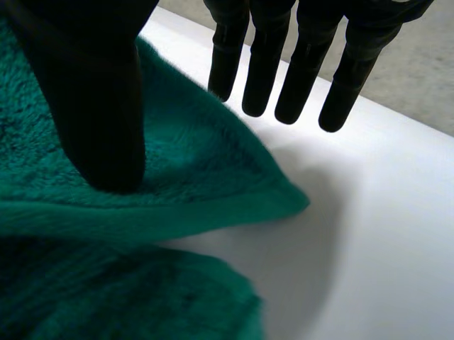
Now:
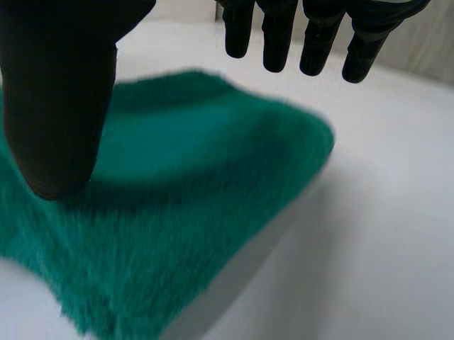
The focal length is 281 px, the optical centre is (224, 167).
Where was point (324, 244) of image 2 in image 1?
out of view
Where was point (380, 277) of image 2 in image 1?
out of view
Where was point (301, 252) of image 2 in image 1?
out of view
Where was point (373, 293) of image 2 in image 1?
out of view
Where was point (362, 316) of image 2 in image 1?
out of view
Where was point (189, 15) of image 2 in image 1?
out of view
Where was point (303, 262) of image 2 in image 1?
out of view
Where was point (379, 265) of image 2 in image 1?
out of view
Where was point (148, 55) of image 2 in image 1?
out of view
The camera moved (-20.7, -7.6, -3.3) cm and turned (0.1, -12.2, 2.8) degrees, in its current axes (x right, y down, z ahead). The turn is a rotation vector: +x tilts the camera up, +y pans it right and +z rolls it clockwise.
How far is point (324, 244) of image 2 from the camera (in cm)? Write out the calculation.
Match in image 1: out of view, so can't triangulate
Estimated depth ≈ 19.4 cm
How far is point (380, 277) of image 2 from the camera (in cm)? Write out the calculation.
Match in image 1: out of view, so can't triangulate
Estimated depth ≈ 17.3 cm
